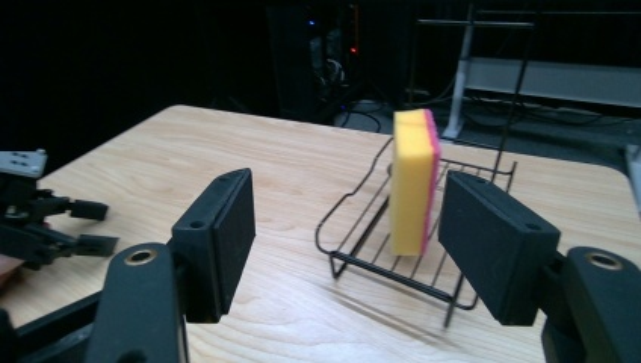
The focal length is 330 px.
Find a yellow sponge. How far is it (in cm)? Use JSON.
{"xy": [418, 147], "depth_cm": 23.6}
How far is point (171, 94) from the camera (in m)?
1.413
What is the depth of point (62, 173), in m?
0.564
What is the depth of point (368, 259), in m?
0.340
